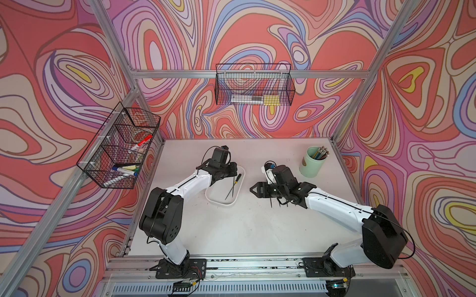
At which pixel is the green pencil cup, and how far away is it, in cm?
(310, 166), 98.9 cm
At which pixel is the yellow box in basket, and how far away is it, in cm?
(268, 98), 92.7 cm
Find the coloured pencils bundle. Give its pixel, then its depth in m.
(321, 153), 0.917 m
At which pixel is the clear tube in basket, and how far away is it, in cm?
(256, 99), 83.5 cm
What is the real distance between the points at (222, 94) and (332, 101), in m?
0.64
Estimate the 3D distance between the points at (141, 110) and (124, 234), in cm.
60.3
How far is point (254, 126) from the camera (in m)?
1.20
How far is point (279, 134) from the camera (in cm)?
125.3
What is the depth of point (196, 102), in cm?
106.3
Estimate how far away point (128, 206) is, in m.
0.91
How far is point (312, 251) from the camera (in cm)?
78.8
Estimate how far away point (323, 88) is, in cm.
100.4
